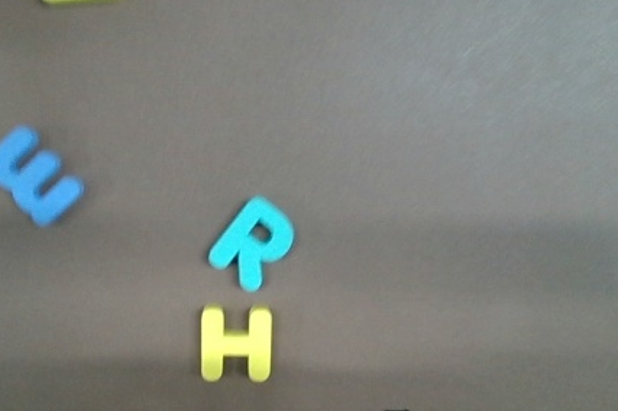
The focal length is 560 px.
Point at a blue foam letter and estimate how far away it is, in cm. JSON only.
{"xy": [239, 242], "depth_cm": 23.4}
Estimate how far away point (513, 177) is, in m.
0.239
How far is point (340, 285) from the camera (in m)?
0.245
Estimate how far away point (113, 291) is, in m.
0.244
